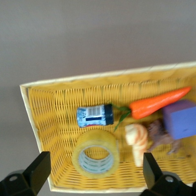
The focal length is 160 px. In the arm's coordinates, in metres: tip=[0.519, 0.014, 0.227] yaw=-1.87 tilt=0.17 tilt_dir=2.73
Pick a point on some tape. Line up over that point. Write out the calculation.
Tape: pixel (96, 158)
Going straight down, the gripper lands at: (104, 98)
Error right in the picture ≈ -0.025 m
Error up in the picture ≈ -0.167 m
Picture right, in the arm's axes = (cos(yaw), sin(yaw)) = (cos(-1.87), sin(-1.87)) = (-0.295, -0.956)
Picture up, in the arm's axes = (-sin(yaw), cos(yaw)) = (0.956, -0.295)
Move = error right * picture right + error up * picture up = -0.025 * (-0.295, -0.956) + (-0.167) * (0.956, -0.295) = (-0.152, 0.073) m
New position = tip + move = (0.519, 0.014) + (-0.152, 0.073) = (0.367, 0.087) m
Distance to move = sqrt((-0.152)^2 + 0.073^2) = 0.169 m
Lined up before the move (within 0.02 m)? 0.169 >= 0.02, so no
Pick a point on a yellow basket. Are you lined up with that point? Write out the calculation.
Yellow basket: pixel (120, 73)
Going straight down, the gripper lands at: (104, 98)
Error right in the picture ≈ 0.031 m
Error up in the picture ≈ 0.066 m
Picture right, in the arm's axes = (cos(yaw), sin(yaw)) = (cos(-1.87), sin(-1.87)) = (-0.295, -0.956)
Picture up, in the arm's axes = (-sin(yaw), cos(yaw)) = (0.956, -0.295)
Move = error right * picture right + error up * picture up = 0.031 * (-0.295, -0.956) + 0.066 * (0.956, -0.295) = (0.054, -0.049) m
New position = tip + move = (0.519, 0.014) + (0.054, -0.049) = (0.573, -0.035) m
Distance to move = sqrt(0.054^2 + (-0.049)^2) = 0.073 m
Lined up (within 0.02 m)? 0.073 >= 0.02, so no
